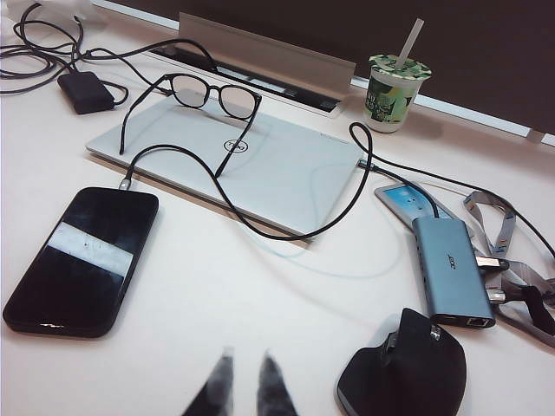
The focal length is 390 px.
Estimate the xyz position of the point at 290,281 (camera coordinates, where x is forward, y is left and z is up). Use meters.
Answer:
(0.368, -0.007, -0.070)

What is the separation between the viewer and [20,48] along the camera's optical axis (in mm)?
671

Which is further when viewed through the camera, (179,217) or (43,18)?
(43,18)

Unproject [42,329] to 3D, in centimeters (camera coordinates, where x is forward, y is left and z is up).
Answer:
(29.4, 17.8, -9.2)

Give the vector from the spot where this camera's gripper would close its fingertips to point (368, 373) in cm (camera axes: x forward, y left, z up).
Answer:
(19.1, -7.1, -8.3)

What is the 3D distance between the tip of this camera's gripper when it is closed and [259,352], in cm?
22.8

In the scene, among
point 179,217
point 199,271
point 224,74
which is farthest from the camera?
point 224,74

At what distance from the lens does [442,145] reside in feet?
2.010

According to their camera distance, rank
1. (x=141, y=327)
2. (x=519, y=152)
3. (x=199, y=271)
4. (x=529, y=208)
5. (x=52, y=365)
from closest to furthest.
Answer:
(x=52, y=365), (x=141, y=327), (x=199, y=271), (x=529, y=208), (x=519, y=152)

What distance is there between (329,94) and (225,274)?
0.452 m

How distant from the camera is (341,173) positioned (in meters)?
0.492

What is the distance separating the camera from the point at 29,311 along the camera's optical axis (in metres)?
0.298

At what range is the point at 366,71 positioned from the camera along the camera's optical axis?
0.716 metres

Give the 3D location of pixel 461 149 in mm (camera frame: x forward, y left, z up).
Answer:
(608, -275, 88)

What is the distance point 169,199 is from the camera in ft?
1.421

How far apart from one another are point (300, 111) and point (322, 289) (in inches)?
14.07

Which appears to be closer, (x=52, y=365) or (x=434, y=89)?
(x=52, y=365)

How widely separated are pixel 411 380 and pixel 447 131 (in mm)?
492

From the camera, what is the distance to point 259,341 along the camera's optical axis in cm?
31.7

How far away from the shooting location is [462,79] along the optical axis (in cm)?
65.4

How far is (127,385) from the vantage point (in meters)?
0.279

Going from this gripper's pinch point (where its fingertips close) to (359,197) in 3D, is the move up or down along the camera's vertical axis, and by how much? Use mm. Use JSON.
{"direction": "up", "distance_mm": 49}

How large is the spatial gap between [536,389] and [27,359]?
389mm

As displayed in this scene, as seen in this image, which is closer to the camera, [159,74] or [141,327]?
[141,327]

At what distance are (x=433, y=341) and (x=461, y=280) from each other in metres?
0.094

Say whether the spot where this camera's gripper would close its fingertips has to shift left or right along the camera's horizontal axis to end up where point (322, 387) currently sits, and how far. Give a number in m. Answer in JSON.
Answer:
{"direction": "right", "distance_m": 0.038}

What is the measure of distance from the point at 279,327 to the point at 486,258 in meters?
0.222
